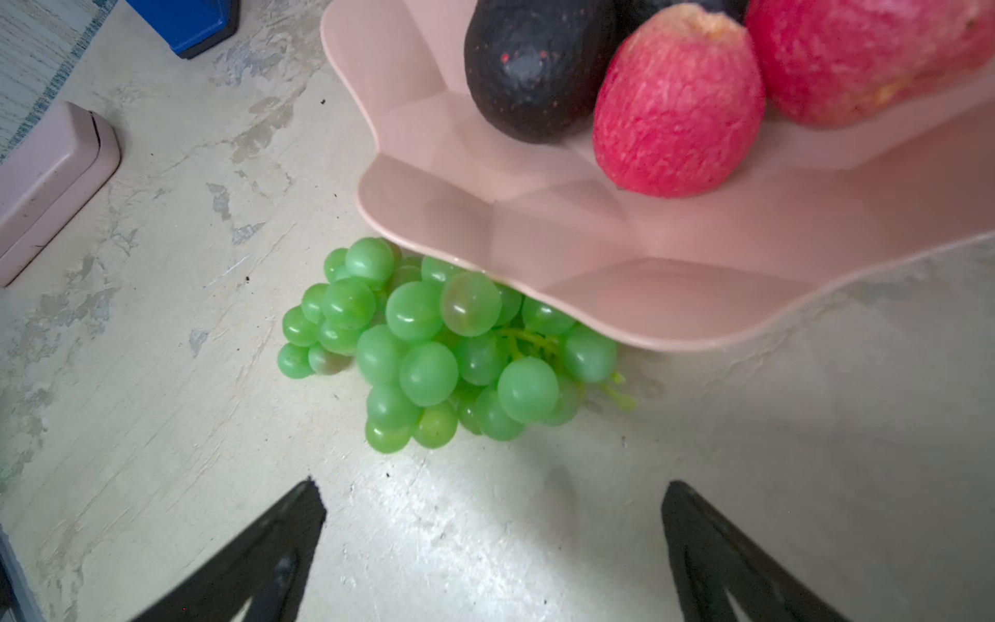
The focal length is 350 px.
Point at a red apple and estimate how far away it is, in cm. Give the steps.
Position in the image: (679, 111)
Edge pixels: (606, 76), (757, 133)
Apparent size = √((757 - 606)² + (133 - 76)²) = 161 px
Physical size ≈ 5.3 cm
Distance from the camera = focal length · physical size / apparent size = 350 · 5.3 / 161 = 11.5 cm
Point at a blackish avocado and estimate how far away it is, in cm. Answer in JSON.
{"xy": [540, 46], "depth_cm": 12.6}
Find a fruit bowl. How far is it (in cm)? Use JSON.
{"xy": [837, 203], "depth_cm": 11.0}
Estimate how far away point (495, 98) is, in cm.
13.9
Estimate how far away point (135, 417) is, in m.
0.225
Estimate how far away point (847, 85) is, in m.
0.099
